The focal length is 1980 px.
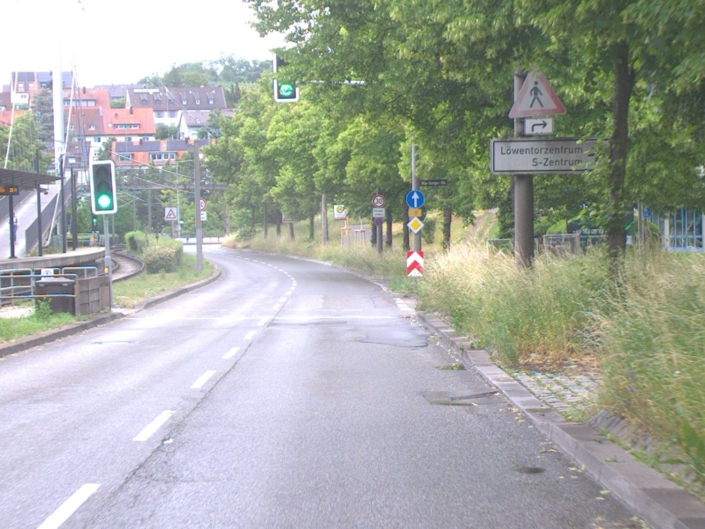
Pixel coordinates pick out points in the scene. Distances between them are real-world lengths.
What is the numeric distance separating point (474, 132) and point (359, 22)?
3176 mm

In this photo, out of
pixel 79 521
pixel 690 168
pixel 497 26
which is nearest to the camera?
pixel 79 521

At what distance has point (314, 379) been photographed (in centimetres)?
2332

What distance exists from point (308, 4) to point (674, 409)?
25.0 metres

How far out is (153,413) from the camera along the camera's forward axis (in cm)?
1858

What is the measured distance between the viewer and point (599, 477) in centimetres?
1362

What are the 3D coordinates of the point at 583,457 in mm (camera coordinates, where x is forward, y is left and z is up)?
(14397, -1675, -1390)

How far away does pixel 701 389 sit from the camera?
1229 cm

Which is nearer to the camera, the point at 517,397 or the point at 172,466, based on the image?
the point at 172,466

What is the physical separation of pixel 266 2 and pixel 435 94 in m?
3.57

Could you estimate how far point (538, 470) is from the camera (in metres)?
13.8

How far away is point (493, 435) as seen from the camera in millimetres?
16655

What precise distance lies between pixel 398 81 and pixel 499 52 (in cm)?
1157

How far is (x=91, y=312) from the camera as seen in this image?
131 feet

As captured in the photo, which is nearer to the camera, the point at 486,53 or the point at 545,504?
the point at 545,504

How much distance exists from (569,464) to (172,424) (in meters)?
4.36

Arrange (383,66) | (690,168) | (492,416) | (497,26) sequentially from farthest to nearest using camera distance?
(383,66) > (690,168) > (497,26) > (492,416)

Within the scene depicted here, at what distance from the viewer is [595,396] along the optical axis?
19508 millimetres

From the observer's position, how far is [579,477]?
13386 mm

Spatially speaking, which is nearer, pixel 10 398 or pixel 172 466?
pixel 172 466

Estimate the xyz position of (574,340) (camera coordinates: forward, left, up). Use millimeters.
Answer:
(24252, -2720, -924)

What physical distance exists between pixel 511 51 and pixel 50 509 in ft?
44.6

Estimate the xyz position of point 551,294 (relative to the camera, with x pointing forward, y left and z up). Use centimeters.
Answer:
(2540, -255, -38)
